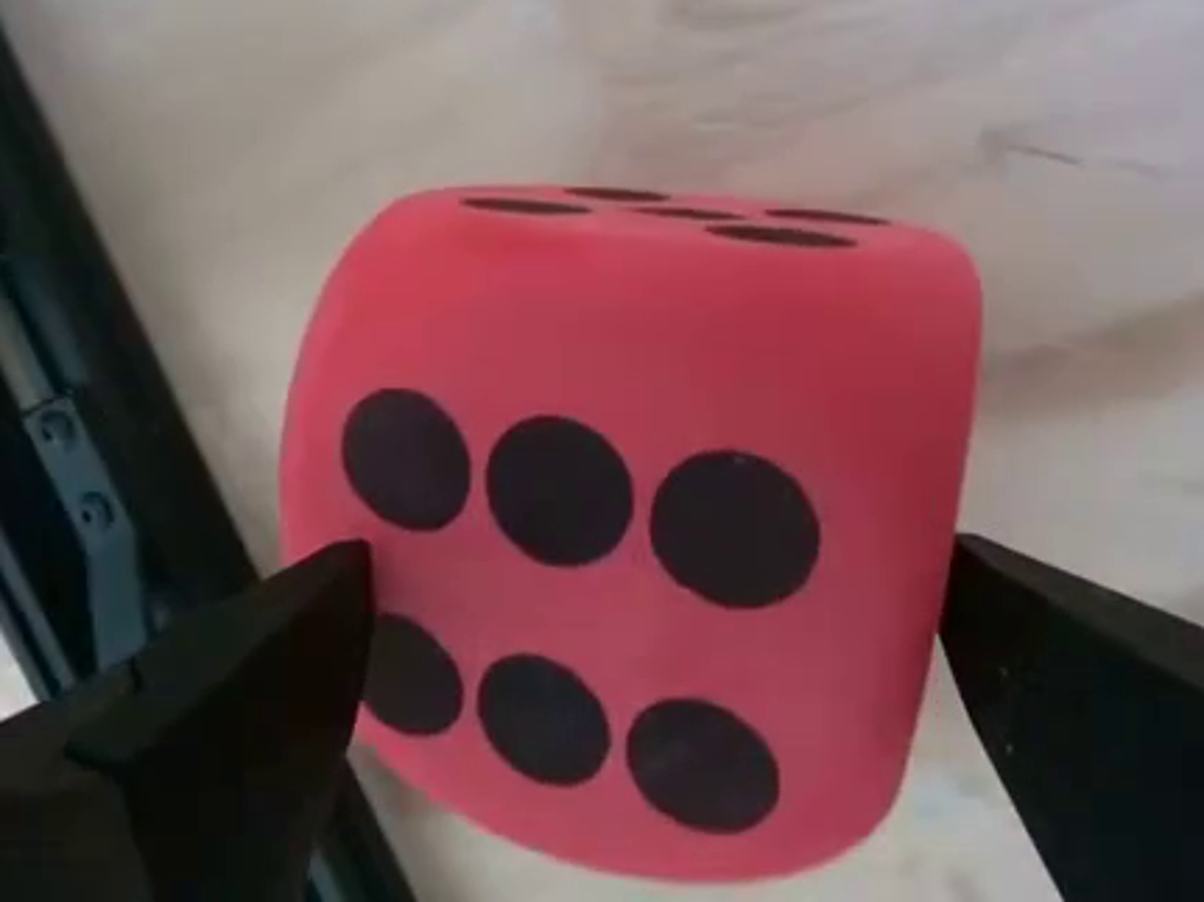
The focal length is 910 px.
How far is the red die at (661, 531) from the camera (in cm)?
10.4
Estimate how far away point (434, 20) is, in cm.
17.6
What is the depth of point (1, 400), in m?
0.236
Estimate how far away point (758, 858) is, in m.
0.100
